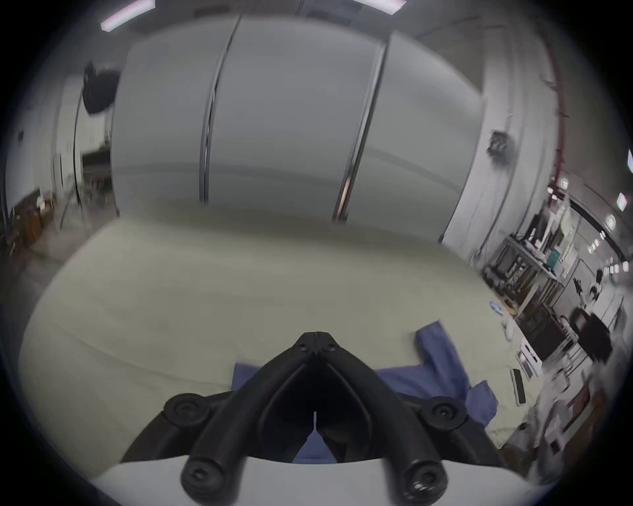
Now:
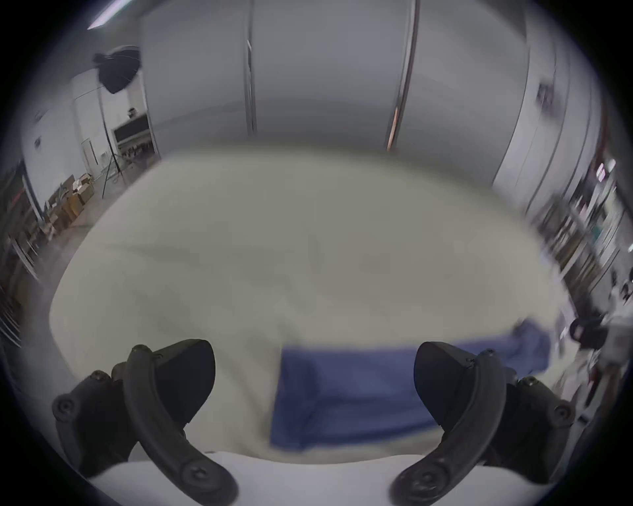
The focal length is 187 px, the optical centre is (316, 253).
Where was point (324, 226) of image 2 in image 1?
[254, 352]
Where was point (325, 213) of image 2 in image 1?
[256, 334]
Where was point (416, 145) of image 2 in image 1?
[366, 211]
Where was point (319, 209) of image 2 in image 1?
[251, 329]
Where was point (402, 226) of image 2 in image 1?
[338, 340]
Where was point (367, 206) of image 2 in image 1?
[302, 319]
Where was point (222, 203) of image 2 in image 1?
[156, 313]
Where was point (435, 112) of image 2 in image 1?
[387, 177]
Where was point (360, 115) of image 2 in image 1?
[312, 184]
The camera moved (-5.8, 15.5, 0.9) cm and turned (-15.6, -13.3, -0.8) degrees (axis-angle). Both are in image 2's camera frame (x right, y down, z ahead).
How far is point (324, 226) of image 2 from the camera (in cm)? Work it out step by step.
In image 1: (254, 352)
Lens distortion: too large to triangulate
Depth by eye ≈ 38.4 cm
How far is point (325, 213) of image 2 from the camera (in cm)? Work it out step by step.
In image 1: (256, 334)
Lens distortion: too large to triangulate
Depth by eye ≈ 41.0 cm
